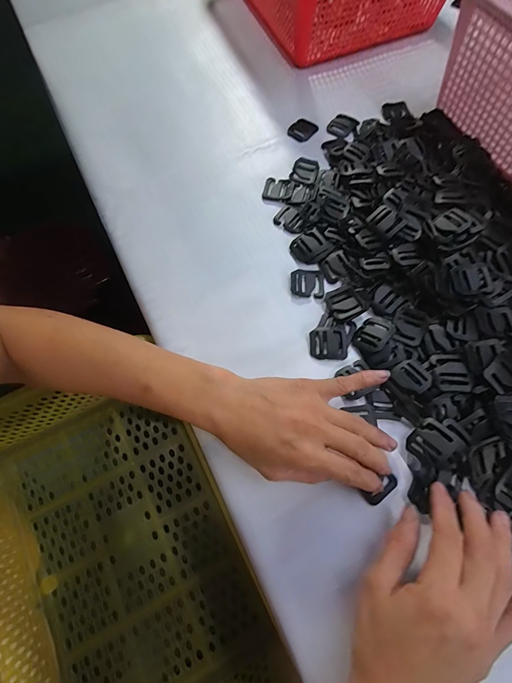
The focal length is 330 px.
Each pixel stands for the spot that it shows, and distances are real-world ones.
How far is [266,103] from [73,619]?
2.123ft

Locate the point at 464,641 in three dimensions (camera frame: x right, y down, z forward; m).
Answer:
(0.116, 0.167, 0.183)

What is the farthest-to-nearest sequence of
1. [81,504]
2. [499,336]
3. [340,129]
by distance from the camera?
[340,129] → [81,504] → [499,336]

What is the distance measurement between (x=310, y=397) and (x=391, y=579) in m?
0.13

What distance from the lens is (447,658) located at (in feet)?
0.60

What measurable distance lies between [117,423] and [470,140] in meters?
0.54

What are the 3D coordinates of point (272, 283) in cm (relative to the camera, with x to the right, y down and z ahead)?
(1.7, -6.0, 33.9)

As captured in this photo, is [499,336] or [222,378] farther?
[499,336]

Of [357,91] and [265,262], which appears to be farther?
[357,91]

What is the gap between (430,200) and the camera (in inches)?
13.27

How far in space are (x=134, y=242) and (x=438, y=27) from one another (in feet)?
1.75

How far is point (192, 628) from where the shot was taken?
13.07 inches

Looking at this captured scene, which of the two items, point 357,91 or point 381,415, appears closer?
point 381,415

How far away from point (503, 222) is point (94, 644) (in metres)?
0.59

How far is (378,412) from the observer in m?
0.28

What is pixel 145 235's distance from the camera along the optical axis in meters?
0.36

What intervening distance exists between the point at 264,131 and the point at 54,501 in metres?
0.51

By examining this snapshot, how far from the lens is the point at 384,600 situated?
8.17 inches

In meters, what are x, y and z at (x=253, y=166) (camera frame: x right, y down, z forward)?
(-0.003, -0.213, 0.398)

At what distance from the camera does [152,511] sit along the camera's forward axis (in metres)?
0.37

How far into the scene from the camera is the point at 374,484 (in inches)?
9.81

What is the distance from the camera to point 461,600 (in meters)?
0.19

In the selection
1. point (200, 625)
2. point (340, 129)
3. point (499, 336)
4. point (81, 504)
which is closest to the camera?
point (499, 336)
